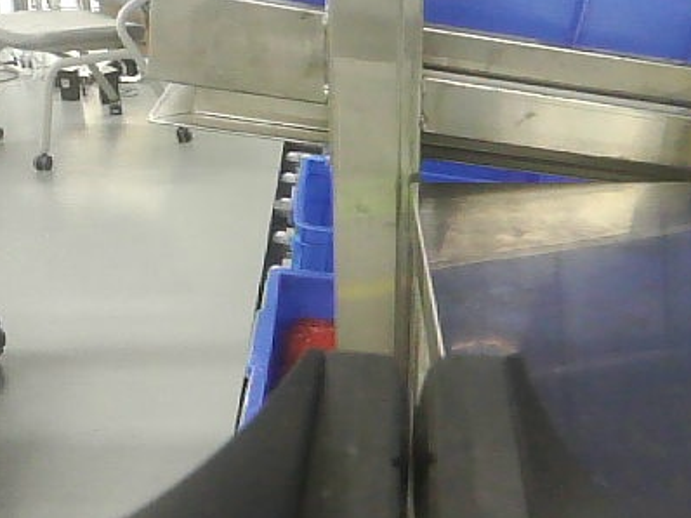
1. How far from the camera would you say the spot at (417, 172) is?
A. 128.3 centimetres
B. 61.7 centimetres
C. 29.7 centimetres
B
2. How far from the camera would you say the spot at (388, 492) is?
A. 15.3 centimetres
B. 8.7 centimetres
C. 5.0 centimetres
B
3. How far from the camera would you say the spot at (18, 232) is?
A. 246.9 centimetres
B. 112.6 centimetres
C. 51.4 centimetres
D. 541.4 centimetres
A
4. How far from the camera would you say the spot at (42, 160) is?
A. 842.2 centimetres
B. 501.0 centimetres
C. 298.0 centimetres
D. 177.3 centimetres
C
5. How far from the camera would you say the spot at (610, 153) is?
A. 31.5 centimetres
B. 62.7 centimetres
B
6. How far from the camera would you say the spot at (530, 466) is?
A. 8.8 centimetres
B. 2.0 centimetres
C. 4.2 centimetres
A
